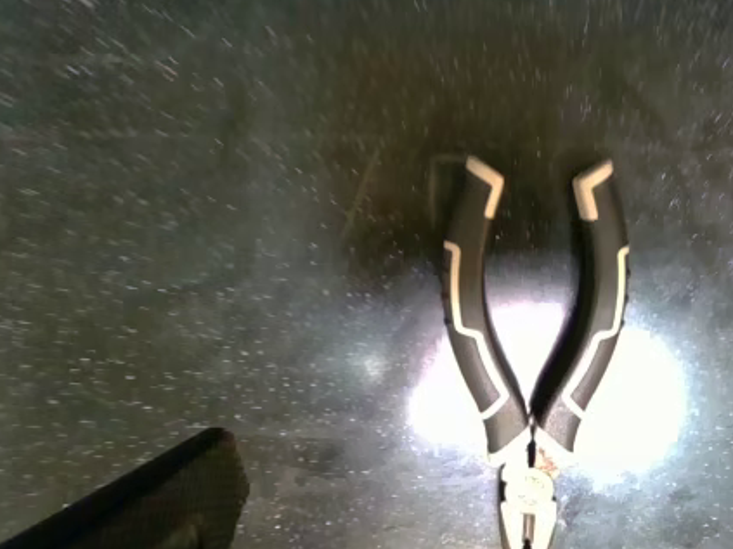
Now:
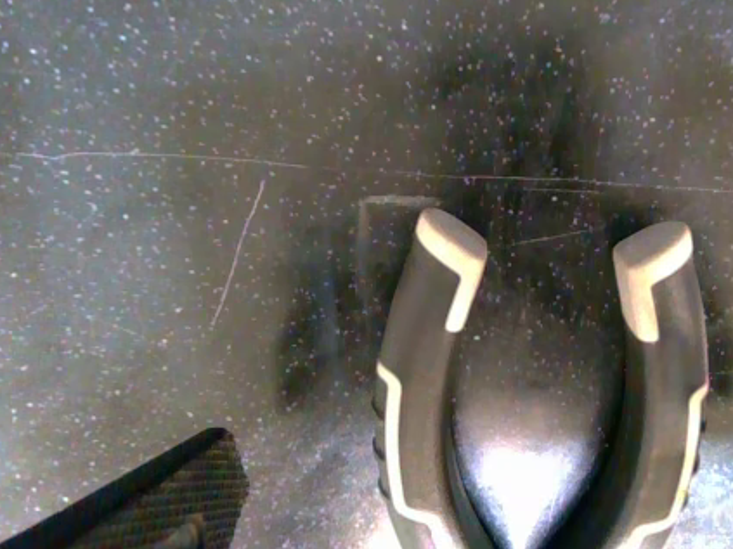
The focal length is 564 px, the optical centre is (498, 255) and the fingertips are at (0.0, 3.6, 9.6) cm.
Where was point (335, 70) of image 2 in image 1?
[418, 87]
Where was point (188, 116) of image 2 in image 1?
[338, 114]
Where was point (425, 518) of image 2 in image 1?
[474, 334]
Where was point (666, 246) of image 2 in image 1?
[598, 168]
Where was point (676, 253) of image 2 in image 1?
[604, 170]
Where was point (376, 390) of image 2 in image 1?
[444, 258]
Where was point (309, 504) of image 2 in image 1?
[396, 351]
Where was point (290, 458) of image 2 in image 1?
[385, 320]
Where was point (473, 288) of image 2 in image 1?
[499, 193]
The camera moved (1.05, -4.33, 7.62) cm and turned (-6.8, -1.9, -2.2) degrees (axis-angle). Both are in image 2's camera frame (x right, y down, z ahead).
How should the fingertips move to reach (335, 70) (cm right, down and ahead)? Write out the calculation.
Match in image 1: (418, 87)
Lens distortion: small
Without the rotation = (418, 87) rotated by (6.8, 1.9, 2.2) degrees = (442, 9)
Parallax in x = 442 - 335 = 107 px
Pixels from centre = 442 - 498 = -56 px
Depth = (focal length * move right - pixels from centre * move ahead) / parallax = (564 * 1.05 - (-56) * 7.62) / 107 = (592.2 - (-426.72)) / 107 = 1018.92 / 107 = 9.5 cm
Right of the camera = (x - centre x) * depth / focal length = (335 - 498) * 9.5 / 564 = -2.7 cm
Down from the camera = (y - centre y) * depth / focal length = (70 - 255) * 9.5 / 564 = -3.1 cm
From the fingertips = (right, down, depth) - fingertips = (-2.7, -3.1, 9.5) - (0.0, 3.6, 9.6) = (-2.7, -6.7, -0.1) cm
If I closed now, would that point be between the fingertips? no
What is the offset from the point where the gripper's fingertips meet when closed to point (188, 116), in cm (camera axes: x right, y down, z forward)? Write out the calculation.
Match in image 1: (338, 114)
Lens distortion: small
Without the rotation = (338, 114) rotated by (6.8, 1.9, 2.2) degrees = (359, 36)
Parallax in x = 359 - 188 = 171 px
Pixels from centre = 359 - 498 = -139 px
Depth = (focal length * move right - pixels from centre * move ahead) / parallax = (564 * 1.05 - (-139) * 7.62) / 171 = (592.2 - (-1059.18)) / 171 = 1651.38 / 171 = 9.7 cm
Right of the camera = (x - centre x) * depth / focal length = (188 - 498) * 9.7 / 564 = -5.3 cm
Down from the camera = (y - centre y) * depth / focal length = (116 - 255) * 9.7 / 564 = -2.4 cm
From the fingertips = (right, down, depth) - fingertips = (-5.3, -2.4, 9.7) - (0.0, 3.6, 9.6) = (-5.3, -6.0, 0.1) cm
If I closed now, would that point be between the fingertips? no
